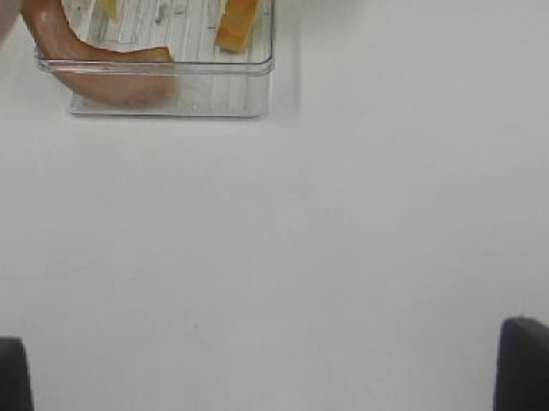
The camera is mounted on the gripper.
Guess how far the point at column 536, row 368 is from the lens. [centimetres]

10.6 cm.

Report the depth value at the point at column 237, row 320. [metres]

0.357 m.

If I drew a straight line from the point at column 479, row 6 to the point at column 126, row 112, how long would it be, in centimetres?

24.6 cm.

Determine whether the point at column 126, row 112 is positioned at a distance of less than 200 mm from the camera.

Nope.

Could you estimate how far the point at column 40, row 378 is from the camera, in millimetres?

339 mm.

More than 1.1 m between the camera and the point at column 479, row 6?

Nope.

